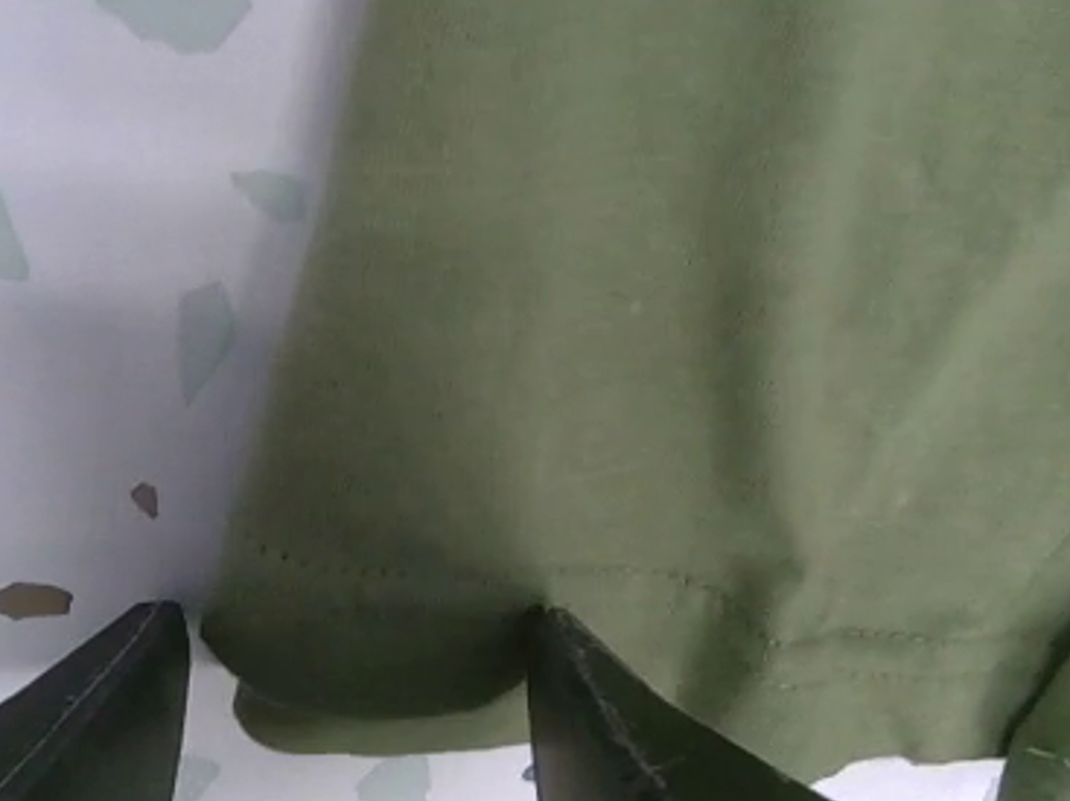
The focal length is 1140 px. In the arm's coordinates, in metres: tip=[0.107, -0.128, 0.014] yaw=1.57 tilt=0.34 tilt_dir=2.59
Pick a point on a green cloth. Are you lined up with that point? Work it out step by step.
Green cloth: pixel (814, 295)
Spot straight below the gripper: (352, 625)
Gap right in the image ≈ 0.055 m
Gap up in the image ≈ 0.045 m
Image right, in the arm's axes = (cos(yaw), sin(yaw)) = (cos(1.57), sin(1.57)) = (0.001, 1.000)
Image up, in the arm's axes = (-sin(yaw), cos(yaw)) = (-1.000, 0.001)
Move = gap right × image right + gap up × image up = 0.055 × (0.001, 1.000) + 0.045 × (-1.000, 0.001) = (-0.045, 0.055) m
New position = tip + move = (0.107, -0.128) + (-0.045, 0.055) = (0.062, -0.073) m
Distance to move = √((-0.045)² + 0.055²) = 0.071 m
Lined up (within 0.02 m)? 0.071 ≥ 0.02, so no
